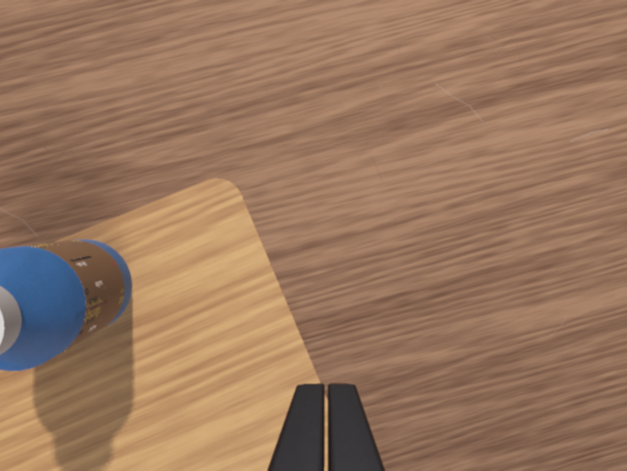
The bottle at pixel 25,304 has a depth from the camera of 230 millimetres.
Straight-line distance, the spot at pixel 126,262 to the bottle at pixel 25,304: 104 millimetres.
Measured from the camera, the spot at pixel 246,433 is 338 millimetres away.
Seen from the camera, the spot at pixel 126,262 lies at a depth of 333 millimetres.
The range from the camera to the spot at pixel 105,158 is 331 millimetres.
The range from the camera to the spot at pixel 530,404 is 344 millimetres.
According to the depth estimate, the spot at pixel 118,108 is 331 millimetres from the camera.
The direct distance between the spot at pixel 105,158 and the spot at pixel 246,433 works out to 178 millimetres.
